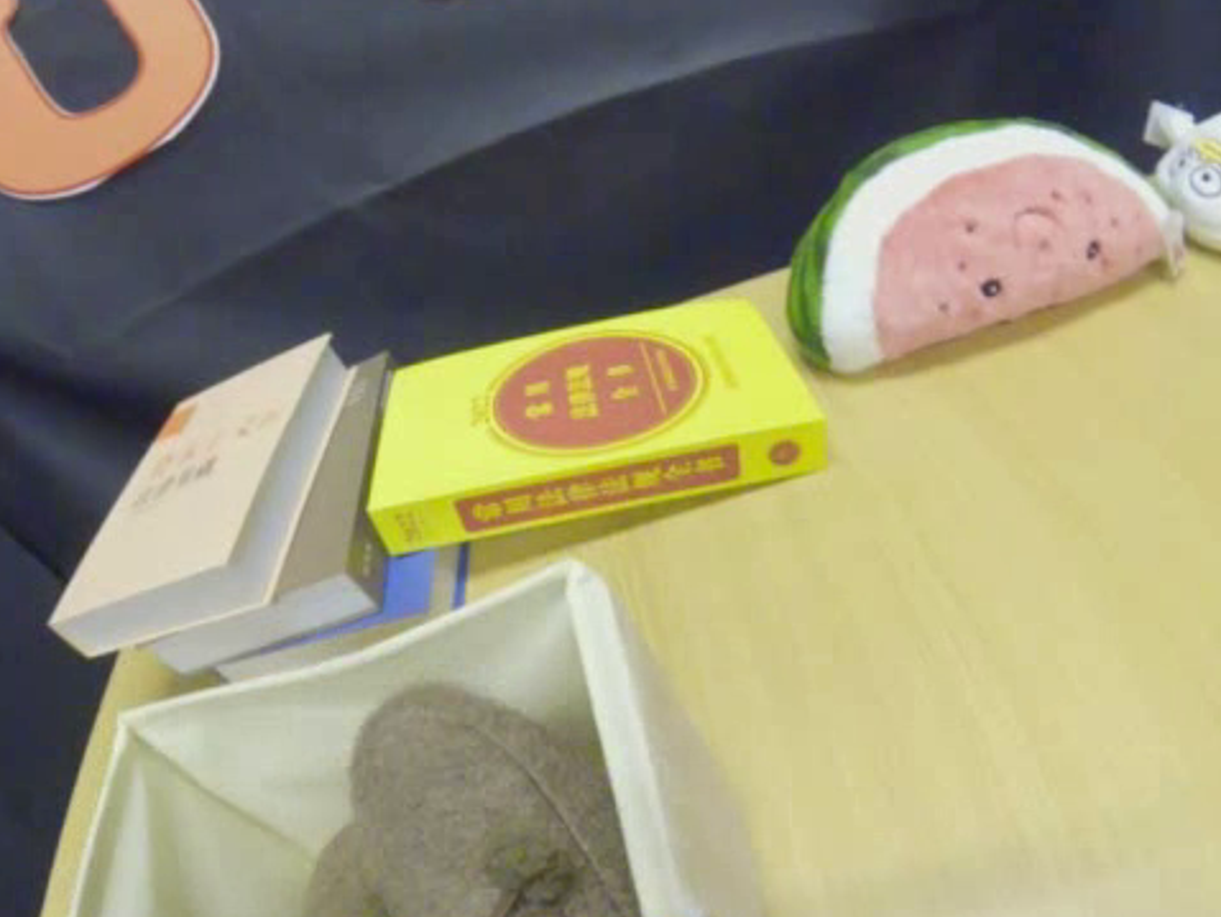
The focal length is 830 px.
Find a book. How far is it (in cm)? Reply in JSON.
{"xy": [624, 412], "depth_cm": 48.1}
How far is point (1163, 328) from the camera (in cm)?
41.6
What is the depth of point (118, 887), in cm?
25.1
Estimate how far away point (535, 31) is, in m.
0.571
